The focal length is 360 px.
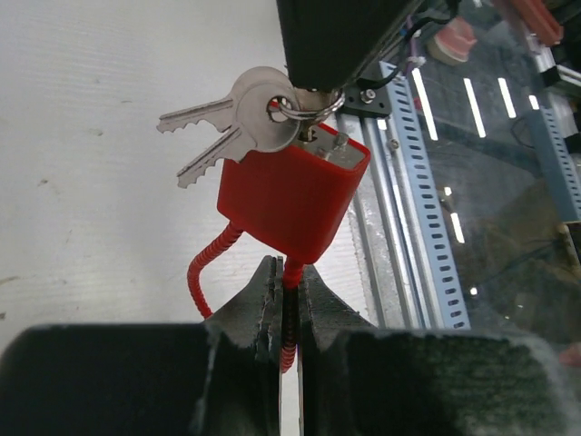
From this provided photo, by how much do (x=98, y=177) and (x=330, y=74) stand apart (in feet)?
0.610

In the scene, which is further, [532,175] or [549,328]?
[532,175]

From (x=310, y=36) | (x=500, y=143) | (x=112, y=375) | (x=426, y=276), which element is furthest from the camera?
(x=500, y=143)

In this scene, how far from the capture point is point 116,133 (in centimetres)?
22.2

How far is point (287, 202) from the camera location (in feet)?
0.252

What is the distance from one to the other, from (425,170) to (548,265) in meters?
0.237

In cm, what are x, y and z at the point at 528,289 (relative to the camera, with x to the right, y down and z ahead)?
(28.2, 8.0, 41.7)

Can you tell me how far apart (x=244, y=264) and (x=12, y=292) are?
127 millimetres

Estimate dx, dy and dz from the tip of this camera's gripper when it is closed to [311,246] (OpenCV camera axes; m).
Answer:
(0.005, -0.012, -0.067)

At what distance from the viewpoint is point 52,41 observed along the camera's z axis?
21.7 cm

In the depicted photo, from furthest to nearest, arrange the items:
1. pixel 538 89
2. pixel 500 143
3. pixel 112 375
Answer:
pixel 538 89
pixel 500 143
pixel 112 375

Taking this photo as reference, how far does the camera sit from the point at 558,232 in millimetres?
496

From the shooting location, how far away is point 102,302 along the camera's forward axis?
194mm

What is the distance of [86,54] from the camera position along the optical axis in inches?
8.88

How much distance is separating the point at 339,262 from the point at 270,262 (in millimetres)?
158

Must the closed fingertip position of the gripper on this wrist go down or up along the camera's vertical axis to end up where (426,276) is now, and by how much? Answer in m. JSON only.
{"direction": "down", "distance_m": 0.033}

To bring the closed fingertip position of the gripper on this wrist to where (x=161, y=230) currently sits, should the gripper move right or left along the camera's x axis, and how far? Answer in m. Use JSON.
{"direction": "left", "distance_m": 0.081}

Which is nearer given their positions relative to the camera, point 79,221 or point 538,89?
point 79,221

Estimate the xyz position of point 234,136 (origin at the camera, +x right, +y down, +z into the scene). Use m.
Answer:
(-0.011, -0.017, 0.073)

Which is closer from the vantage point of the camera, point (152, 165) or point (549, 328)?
point (152, 165)

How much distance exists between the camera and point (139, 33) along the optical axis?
9.78 inches

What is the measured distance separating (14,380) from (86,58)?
0.820ft

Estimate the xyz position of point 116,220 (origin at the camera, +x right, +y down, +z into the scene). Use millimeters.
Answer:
(-103, -1, 209)

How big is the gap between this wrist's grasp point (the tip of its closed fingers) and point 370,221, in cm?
18.3

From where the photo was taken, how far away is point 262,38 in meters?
0.306

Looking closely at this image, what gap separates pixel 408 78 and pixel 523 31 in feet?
1.290

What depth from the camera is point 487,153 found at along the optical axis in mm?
453
